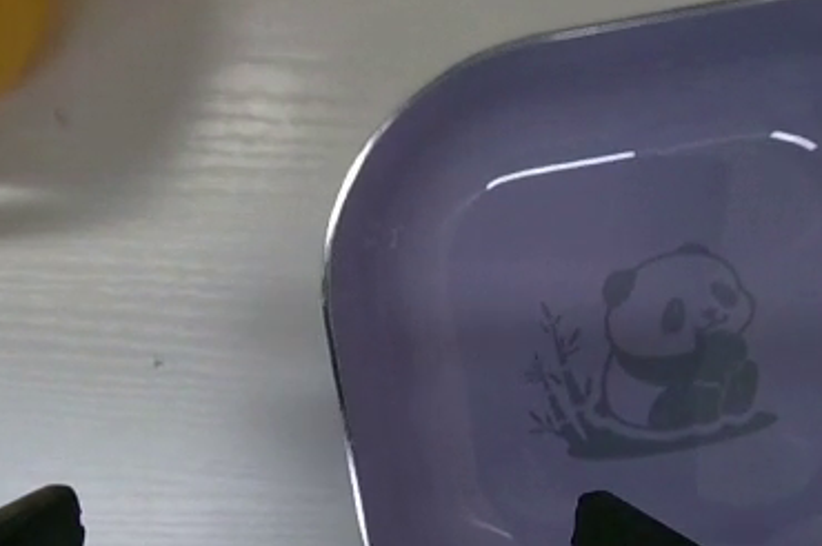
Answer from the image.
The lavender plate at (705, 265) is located 11.4 centimetres from the end effector's fingertips.
